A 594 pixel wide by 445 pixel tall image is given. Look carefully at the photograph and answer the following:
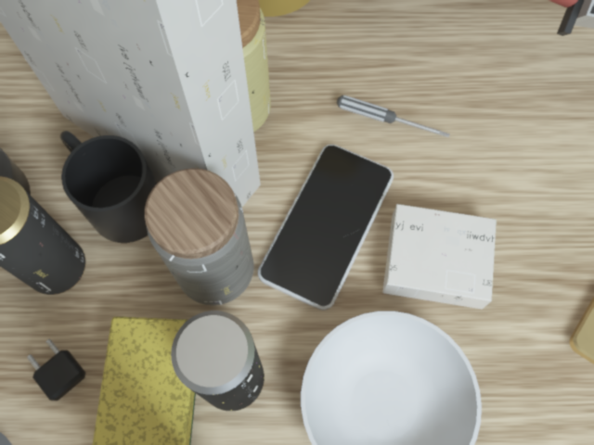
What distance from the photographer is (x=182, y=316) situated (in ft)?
1.776

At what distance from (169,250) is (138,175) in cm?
18.3

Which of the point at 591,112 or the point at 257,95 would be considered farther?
the point at 591,112

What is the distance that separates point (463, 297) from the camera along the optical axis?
51.9 cm

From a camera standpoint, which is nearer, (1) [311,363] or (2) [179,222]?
(2) [179,222]

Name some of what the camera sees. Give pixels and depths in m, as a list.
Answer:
- charger (58, 373): 0.510 m
- mug (109, 184): 0.582 m

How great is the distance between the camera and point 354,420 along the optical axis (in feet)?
1.662

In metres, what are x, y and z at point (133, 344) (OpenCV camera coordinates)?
(-0.130, 0.097, 0.503)

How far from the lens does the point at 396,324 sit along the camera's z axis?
505 millimetres

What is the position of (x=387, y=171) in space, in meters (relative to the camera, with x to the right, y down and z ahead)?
(0.083, -0.046, 0.581)

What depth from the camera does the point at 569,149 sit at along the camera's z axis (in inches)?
23.57

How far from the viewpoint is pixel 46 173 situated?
0.590m

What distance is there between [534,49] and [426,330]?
1.070ft

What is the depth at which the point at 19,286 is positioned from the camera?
0.551 meters

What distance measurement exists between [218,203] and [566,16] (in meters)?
0.306

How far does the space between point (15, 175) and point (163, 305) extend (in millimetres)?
173

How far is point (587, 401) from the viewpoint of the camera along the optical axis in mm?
515

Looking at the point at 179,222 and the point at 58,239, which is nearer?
the point at 179,222
